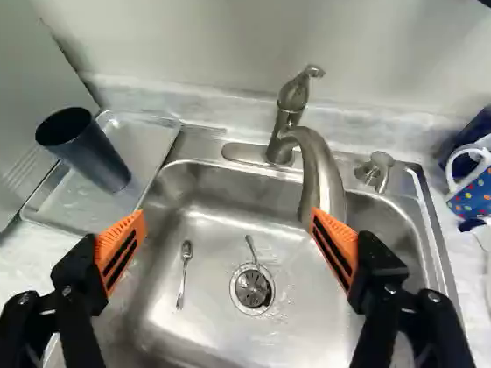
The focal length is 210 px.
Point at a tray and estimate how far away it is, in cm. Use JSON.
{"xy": [65, 201], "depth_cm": 44.0}
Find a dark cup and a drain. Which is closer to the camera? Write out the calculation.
Dark cup: pixel (69, 144), depth ≈ 31.2 cm
Drain: pixel (251, 286), depth ≈ 52.5 cm
Compare the depths: 31.2 < 52.5
Closer: dark cup
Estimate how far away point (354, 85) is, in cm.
41.0
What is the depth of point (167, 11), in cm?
38.3
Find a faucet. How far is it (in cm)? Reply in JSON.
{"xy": [324, 190], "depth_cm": 21.7}
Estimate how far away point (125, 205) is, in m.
0.439
